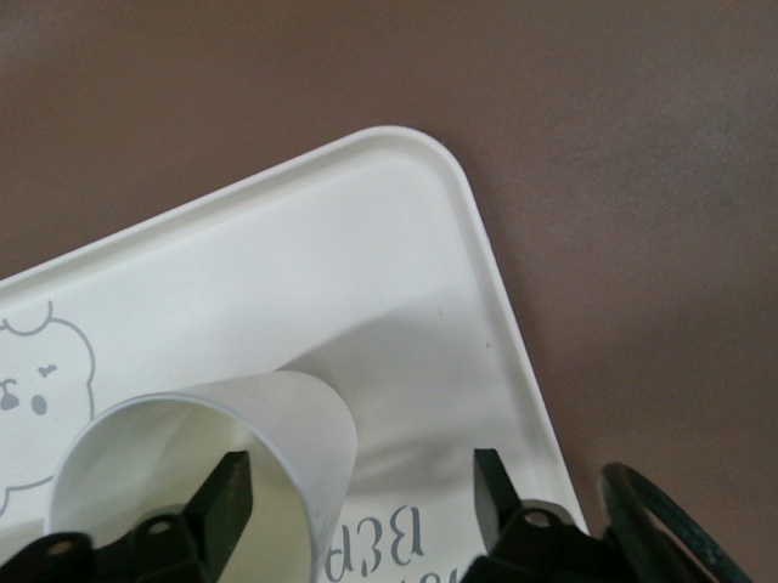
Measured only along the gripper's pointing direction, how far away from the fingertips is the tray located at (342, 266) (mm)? Around 39 mm.
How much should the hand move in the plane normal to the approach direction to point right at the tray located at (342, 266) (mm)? Left 9 mm / up 67 mm.
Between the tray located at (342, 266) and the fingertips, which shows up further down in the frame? The fingertips.
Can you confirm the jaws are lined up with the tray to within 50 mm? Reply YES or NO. NO.
